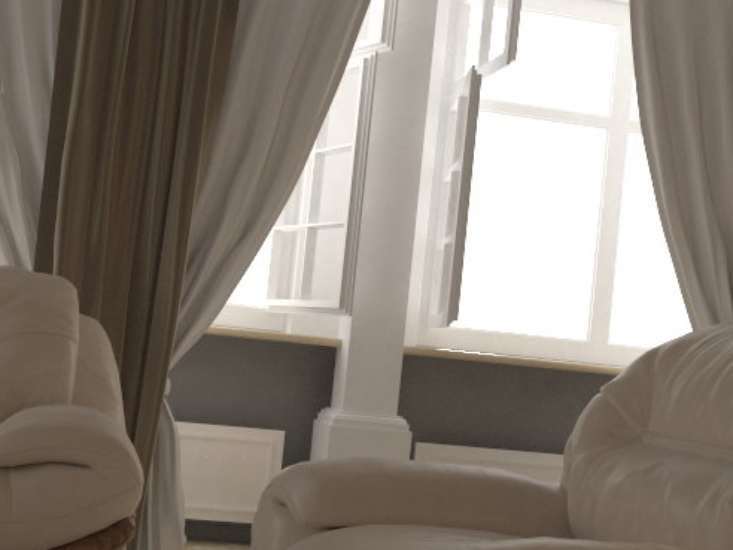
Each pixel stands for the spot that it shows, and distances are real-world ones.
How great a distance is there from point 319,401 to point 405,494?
106 inches

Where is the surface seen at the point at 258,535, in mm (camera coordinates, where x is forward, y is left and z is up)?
(2460, 202, -489)

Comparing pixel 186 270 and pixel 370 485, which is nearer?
pixel 370 485

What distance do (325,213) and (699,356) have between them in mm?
2877

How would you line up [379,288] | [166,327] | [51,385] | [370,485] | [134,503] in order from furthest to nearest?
[379,288]
[166,327]
[51,385]
[134,503]
[370,485]

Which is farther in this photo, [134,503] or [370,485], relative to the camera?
[134,503]

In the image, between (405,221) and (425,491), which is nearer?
(425,491)

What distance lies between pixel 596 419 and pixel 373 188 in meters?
2.41

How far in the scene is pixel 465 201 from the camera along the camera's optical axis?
4.62m

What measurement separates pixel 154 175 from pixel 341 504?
2.06m

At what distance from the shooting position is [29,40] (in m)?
4.11

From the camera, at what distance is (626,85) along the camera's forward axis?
18.0 feet

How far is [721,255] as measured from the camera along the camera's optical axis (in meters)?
4.63

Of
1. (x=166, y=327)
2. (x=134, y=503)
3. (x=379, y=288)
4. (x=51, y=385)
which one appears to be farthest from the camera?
(x=379, y=288)

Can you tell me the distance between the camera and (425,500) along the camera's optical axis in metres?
2.36

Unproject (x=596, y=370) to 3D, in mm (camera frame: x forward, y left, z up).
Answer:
(5036, -876, -364)

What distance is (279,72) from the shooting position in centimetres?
429

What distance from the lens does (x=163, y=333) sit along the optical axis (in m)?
4.09

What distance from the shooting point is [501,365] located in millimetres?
5211

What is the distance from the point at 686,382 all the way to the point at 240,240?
228 centimetres

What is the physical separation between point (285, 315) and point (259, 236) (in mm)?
900

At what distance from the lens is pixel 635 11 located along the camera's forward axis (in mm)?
4605

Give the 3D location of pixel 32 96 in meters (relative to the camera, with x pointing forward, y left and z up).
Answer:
(4.11, 1.04, 0.55)
